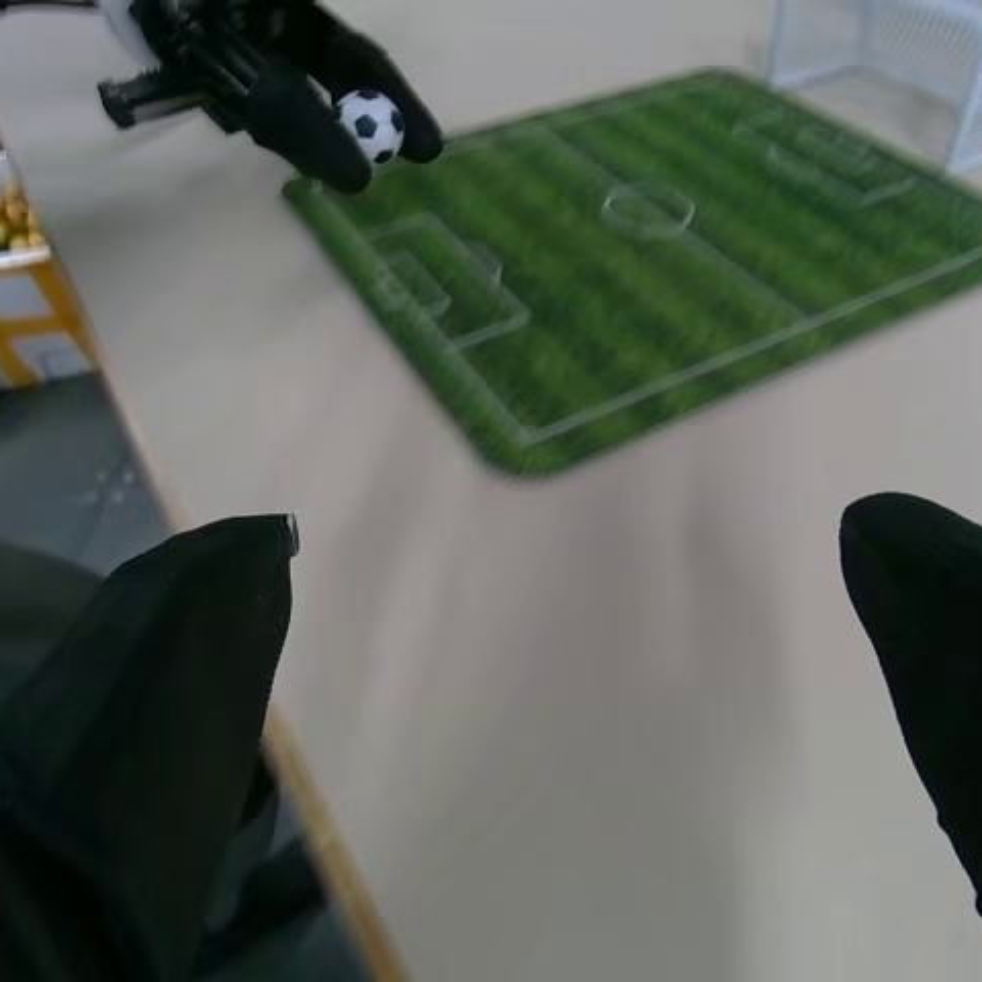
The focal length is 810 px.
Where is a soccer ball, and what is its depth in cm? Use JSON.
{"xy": [369, 113], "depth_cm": 24.8}
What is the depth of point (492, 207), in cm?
30.5
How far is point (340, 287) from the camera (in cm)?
27.5
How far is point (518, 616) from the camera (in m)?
0.184
